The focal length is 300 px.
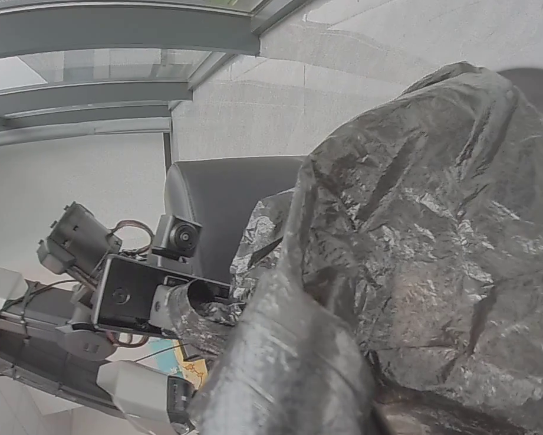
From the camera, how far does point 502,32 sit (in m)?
0.36

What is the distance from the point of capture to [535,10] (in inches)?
11.81

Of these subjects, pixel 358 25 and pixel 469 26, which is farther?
pixel 358 25

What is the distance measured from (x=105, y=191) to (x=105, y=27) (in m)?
2.92

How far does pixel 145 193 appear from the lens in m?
3.72

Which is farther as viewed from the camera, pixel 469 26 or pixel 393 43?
pixel 393 43

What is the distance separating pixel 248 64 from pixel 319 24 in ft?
1.88

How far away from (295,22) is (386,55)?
0.47m

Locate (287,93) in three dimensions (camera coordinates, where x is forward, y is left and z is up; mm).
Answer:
(1036, -44, 430)

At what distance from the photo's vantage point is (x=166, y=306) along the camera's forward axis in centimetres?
20.0

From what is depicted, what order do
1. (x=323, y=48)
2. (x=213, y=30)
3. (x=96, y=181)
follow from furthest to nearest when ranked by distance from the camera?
1. (x=96, y=181)
2. (x=213, y=30)
3. (x=323, y=48)

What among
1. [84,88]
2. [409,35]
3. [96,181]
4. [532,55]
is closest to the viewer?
[532,55]

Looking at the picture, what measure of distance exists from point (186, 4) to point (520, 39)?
110.2 centimetres

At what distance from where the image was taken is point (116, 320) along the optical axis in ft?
0.66

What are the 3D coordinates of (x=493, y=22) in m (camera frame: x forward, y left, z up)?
(0.369, -0.345, 0.334)

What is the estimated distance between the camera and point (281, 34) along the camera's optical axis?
3.357 ft

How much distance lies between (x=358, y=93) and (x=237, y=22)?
71.8 centimetres

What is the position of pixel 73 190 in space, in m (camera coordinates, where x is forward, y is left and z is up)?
(3.342, 2.298, 0.321)

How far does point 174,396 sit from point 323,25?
94.8cm

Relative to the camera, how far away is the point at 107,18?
36.78 inches

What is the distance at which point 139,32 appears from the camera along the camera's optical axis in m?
1.00

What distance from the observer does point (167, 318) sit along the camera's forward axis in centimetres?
19.8

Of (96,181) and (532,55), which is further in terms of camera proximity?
(96,181)
